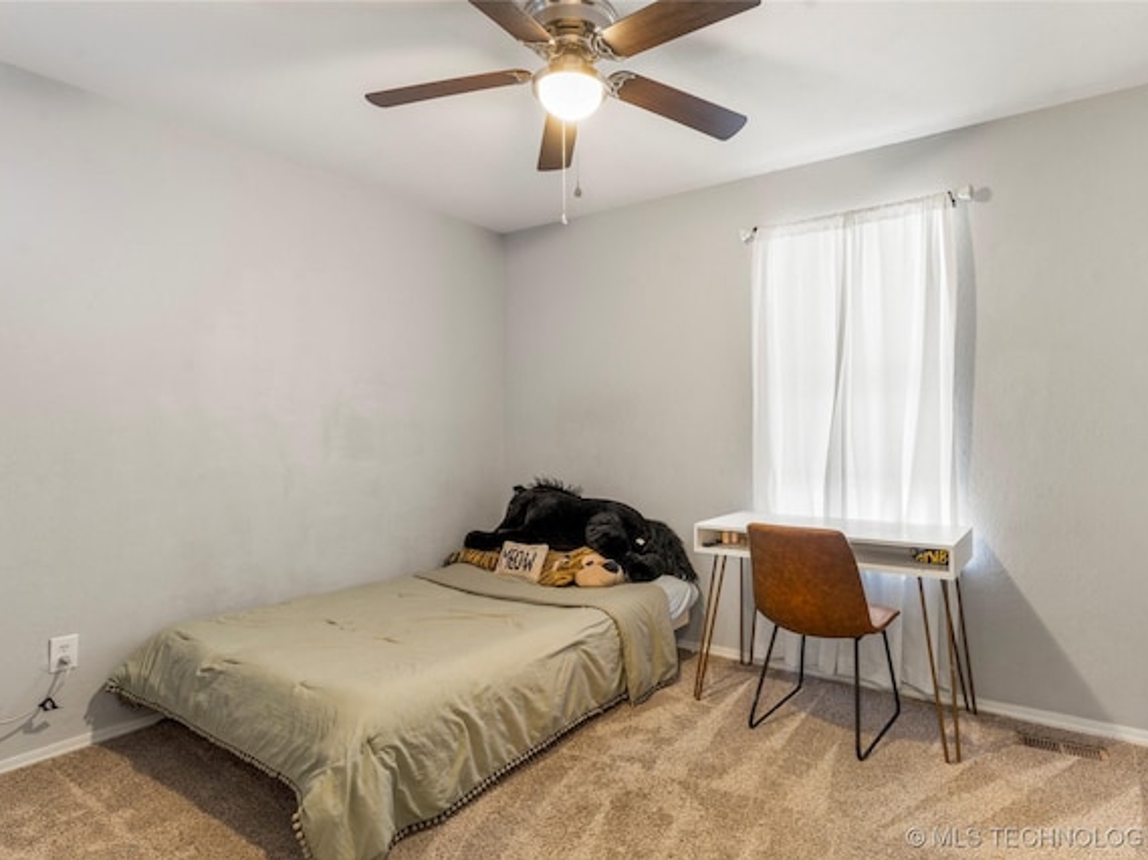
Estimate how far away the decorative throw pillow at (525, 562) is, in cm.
328.1
